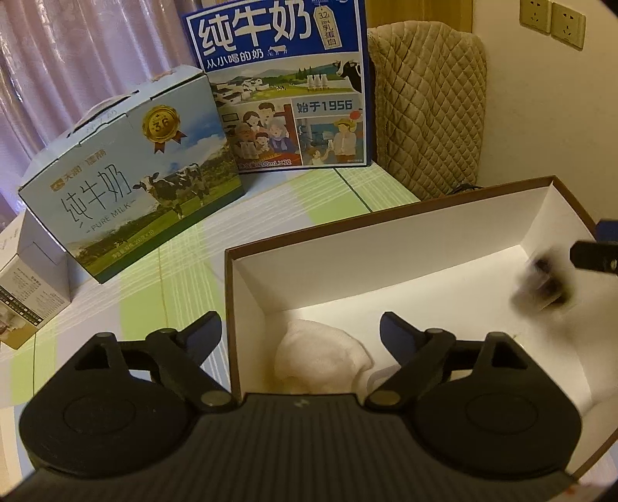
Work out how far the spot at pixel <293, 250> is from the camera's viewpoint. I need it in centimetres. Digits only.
22.8
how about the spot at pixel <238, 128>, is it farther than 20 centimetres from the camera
Yes
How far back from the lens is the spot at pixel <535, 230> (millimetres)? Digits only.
268
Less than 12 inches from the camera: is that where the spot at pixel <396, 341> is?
Yes
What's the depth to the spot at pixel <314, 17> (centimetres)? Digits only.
26.2
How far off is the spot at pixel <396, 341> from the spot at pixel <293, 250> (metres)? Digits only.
0.126
